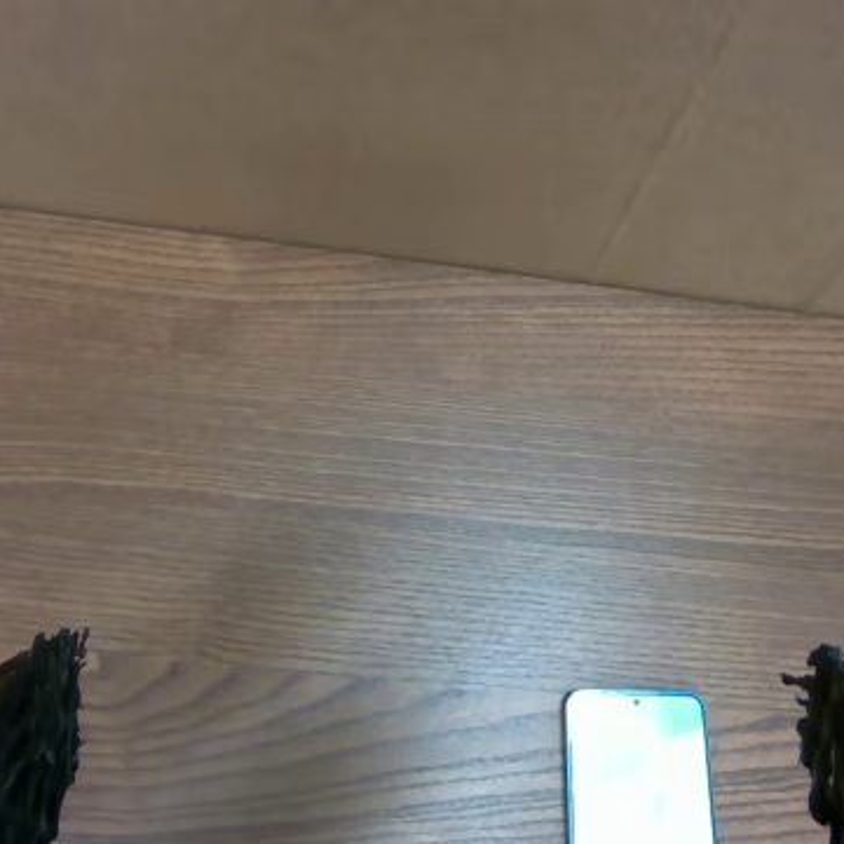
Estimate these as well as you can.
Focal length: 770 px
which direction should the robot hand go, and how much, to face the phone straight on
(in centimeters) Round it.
10 centimeters right / 25 centimeters down
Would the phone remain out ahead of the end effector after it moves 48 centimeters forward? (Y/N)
N
